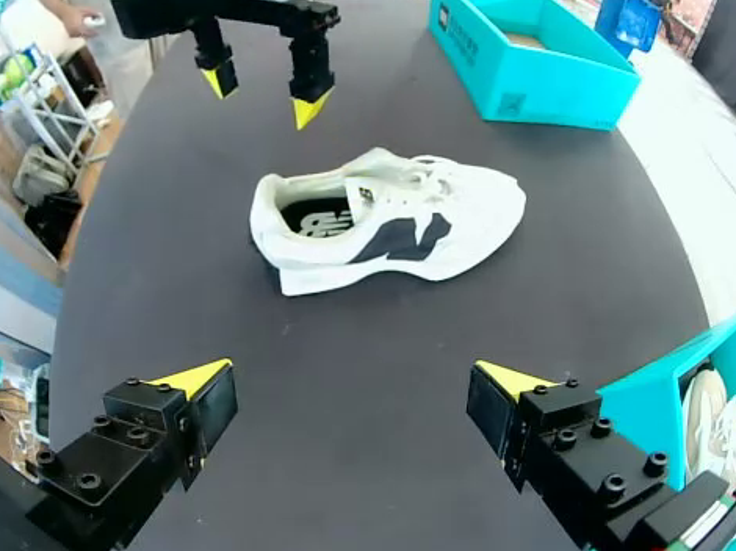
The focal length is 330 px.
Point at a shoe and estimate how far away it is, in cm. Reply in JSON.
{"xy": [428, 218], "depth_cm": 28.8}
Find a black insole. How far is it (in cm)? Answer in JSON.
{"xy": [320, 218], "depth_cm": 32.5}
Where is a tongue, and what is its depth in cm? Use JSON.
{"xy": [360, 190], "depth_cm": 28.0}
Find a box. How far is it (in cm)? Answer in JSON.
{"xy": [573, 80], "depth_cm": 37.3}
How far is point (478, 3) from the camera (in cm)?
56.4
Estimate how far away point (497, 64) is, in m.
0.38
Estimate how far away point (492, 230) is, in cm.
31.3
